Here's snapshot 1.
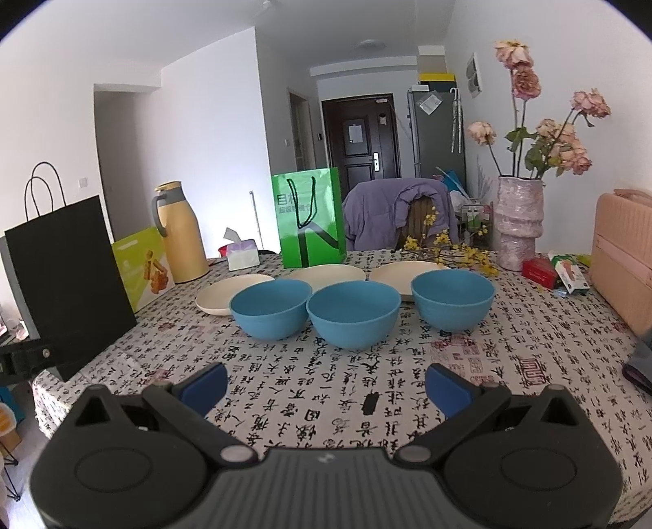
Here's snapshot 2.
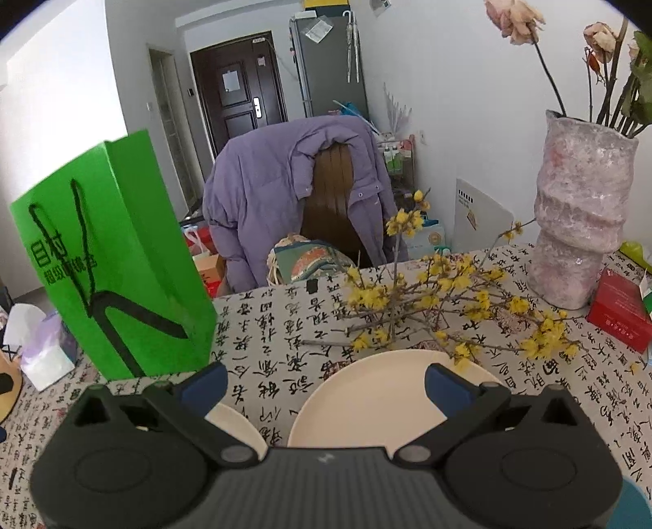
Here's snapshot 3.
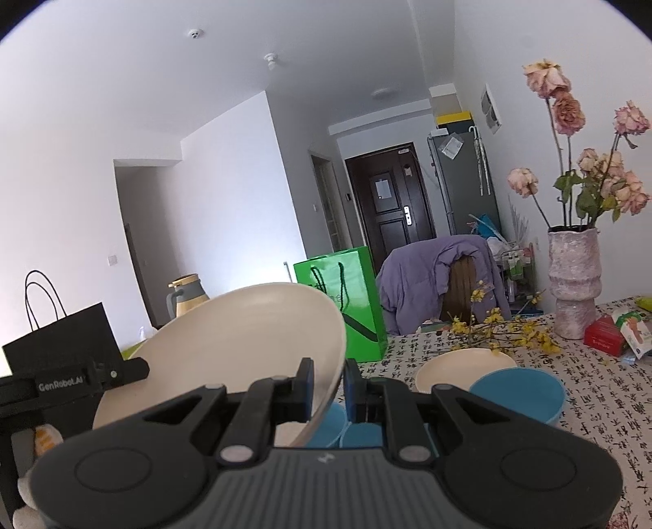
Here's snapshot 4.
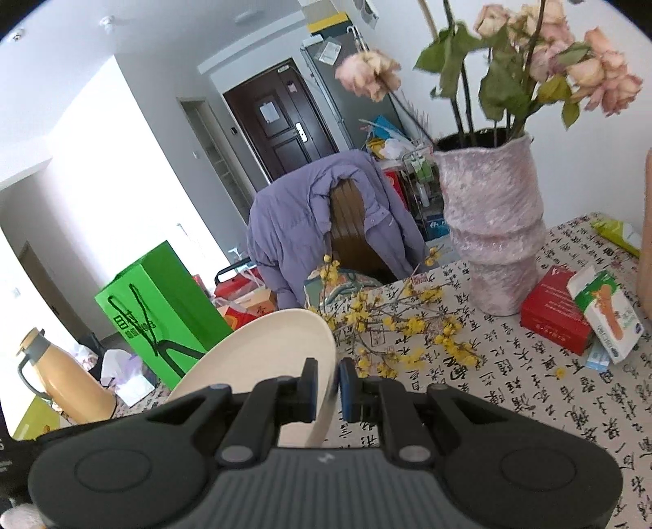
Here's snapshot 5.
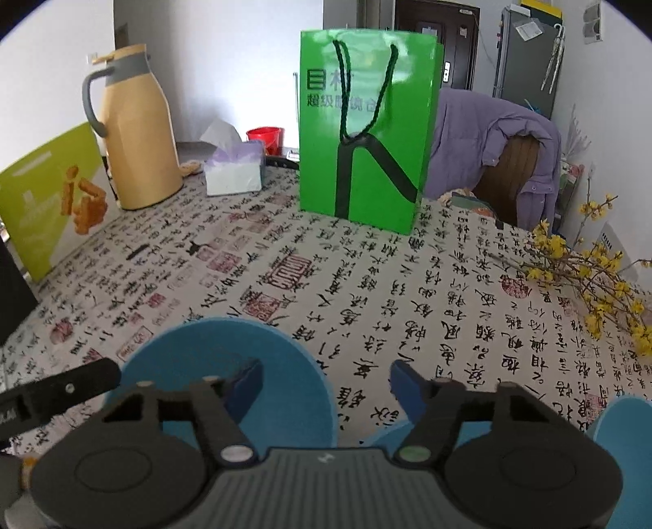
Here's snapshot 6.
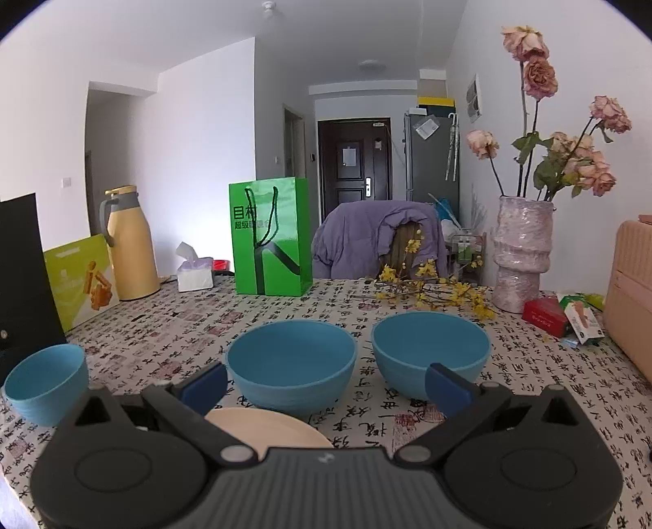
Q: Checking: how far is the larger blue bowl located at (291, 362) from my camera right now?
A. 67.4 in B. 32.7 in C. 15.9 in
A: C
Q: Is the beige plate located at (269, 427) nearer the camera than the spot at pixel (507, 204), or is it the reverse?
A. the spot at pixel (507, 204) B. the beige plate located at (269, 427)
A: B
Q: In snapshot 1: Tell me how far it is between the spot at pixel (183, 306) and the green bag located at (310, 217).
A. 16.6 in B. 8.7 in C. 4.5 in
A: A
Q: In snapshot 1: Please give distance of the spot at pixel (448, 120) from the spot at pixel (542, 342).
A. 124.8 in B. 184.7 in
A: A
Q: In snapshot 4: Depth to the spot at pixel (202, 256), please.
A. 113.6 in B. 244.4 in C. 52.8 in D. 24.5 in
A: A
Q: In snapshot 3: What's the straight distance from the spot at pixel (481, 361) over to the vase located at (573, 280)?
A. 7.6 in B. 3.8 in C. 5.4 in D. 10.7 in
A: D
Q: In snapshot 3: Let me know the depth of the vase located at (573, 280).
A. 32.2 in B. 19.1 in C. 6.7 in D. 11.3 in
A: B
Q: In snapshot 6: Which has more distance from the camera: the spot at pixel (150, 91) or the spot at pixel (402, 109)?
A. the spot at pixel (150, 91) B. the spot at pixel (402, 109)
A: B
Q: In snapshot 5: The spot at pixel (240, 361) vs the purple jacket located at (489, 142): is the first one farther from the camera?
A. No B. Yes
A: A
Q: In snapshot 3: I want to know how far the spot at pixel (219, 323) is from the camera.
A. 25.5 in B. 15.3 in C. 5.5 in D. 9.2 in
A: D
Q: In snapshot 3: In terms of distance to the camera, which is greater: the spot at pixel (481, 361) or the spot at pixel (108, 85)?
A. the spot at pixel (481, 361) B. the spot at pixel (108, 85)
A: B
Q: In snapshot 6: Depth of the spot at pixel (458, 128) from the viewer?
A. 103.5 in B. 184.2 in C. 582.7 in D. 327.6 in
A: A
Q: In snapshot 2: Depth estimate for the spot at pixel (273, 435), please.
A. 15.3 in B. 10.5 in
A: B
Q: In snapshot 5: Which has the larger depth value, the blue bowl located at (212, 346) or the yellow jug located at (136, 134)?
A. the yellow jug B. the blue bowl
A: A
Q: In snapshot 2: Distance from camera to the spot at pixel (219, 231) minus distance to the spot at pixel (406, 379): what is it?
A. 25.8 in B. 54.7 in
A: A
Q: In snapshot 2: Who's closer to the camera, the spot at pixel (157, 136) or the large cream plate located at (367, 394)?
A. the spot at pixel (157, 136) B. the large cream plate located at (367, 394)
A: B
